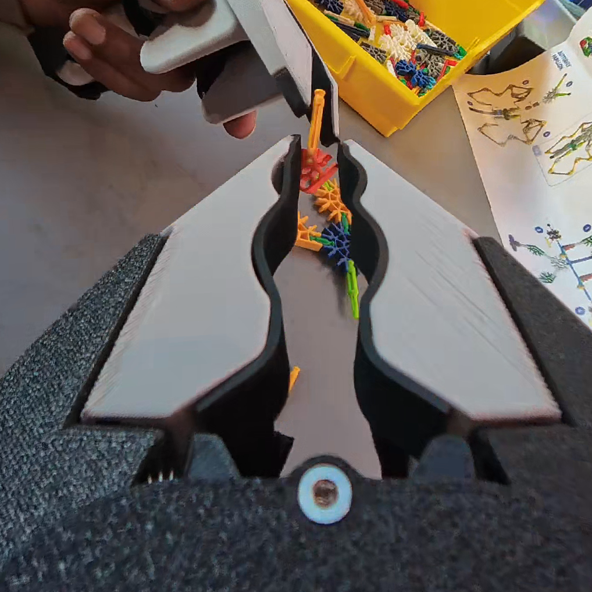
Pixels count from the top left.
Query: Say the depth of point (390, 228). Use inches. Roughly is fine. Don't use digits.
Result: Four inches.
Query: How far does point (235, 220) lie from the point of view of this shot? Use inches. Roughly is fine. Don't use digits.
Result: Four inches.
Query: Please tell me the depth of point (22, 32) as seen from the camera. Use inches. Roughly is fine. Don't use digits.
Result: Ten inches.
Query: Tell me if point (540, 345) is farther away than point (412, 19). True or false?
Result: False.
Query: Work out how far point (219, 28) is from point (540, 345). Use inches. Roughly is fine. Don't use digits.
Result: Six inches.
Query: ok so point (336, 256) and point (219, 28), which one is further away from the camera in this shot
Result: Point (336, 256).
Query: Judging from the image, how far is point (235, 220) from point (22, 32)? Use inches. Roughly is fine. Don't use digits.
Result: Eleven inches.
